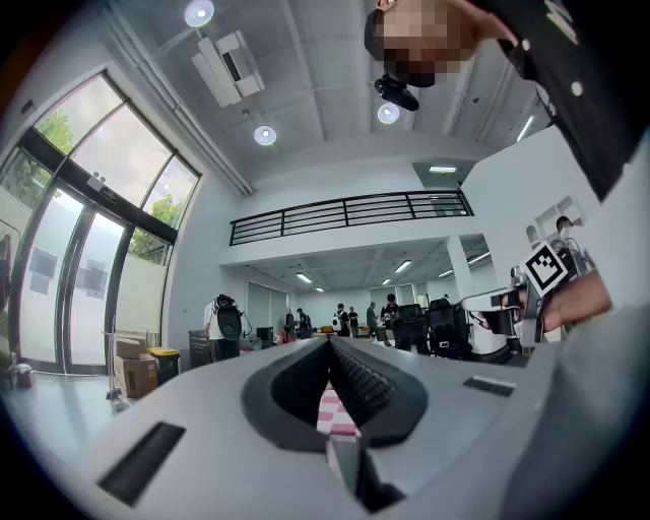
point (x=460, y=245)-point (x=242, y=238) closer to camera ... Point (x=460, y=245)
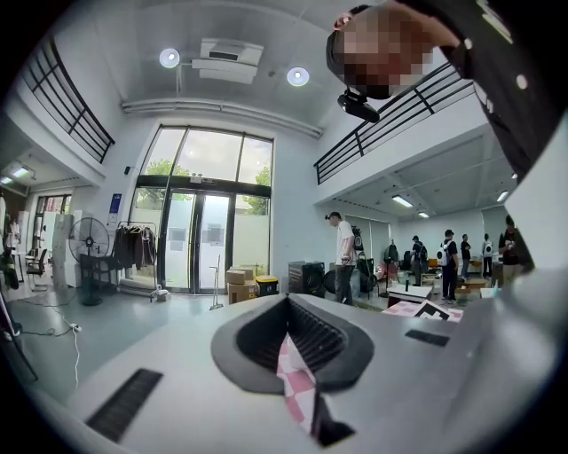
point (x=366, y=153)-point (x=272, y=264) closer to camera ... Point (x=366, y=153)
